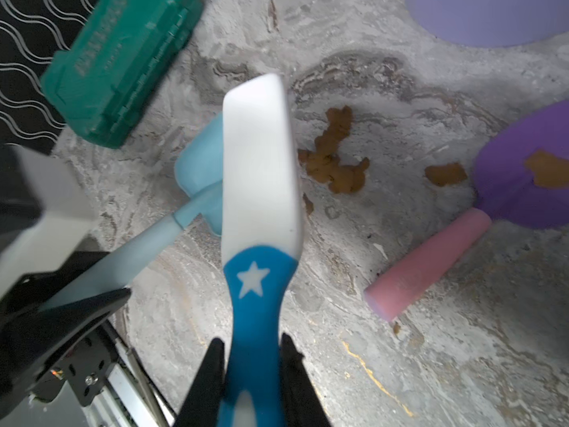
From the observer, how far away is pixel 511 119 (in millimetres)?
235

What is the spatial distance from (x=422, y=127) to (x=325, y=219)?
0.369 ft

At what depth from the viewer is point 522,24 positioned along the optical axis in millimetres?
214

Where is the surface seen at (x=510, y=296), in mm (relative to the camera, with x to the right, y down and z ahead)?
(159, 55, 216)

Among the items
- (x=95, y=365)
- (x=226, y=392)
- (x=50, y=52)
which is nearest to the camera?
(x=226, y=392)

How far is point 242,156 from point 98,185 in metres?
0.36

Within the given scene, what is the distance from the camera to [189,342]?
11.10 inches

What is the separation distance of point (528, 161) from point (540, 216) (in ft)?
0.13

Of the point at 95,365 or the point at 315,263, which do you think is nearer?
the point at 315,263

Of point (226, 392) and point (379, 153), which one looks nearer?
point (226, 392)

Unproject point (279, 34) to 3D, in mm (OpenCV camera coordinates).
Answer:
(-8, -200, 313)

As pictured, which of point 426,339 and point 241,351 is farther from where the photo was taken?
point 426,339

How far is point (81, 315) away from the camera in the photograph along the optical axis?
135 mm

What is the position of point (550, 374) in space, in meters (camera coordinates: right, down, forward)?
(0.171, 0.097, 0.204)

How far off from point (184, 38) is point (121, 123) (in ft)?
0.46

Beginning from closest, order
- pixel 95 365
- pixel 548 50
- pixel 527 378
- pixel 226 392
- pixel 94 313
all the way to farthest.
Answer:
pixel 226 392 < pixel 94 313 < pixel 527 378 < pixel 548 50 < pixel 95 365

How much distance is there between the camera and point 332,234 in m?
0.26

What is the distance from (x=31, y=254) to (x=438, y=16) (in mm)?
303

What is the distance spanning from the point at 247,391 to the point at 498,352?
0.22 meters

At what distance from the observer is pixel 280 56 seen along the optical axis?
1.007 feet

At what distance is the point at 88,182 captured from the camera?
373 millimetres

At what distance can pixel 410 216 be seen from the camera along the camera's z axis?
9.55 inches

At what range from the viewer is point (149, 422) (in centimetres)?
27.8
